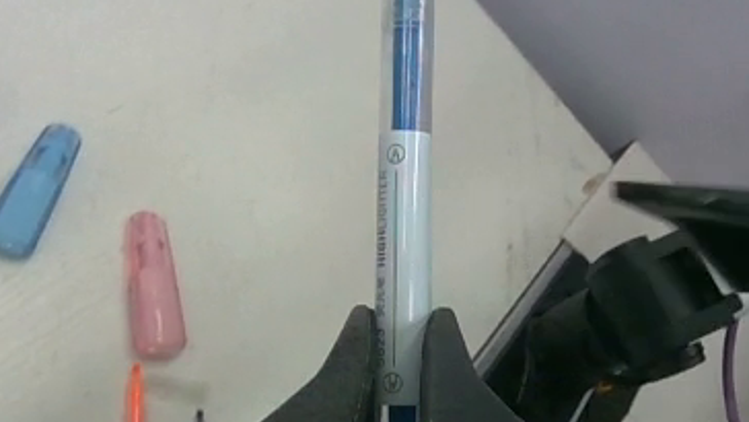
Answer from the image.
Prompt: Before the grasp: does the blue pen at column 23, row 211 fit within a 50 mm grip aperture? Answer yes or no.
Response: yes

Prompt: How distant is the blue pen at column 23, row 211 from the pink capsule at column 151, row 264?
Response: 69 mm

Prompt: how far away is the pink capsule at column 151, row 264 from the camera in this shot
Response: 438 mm

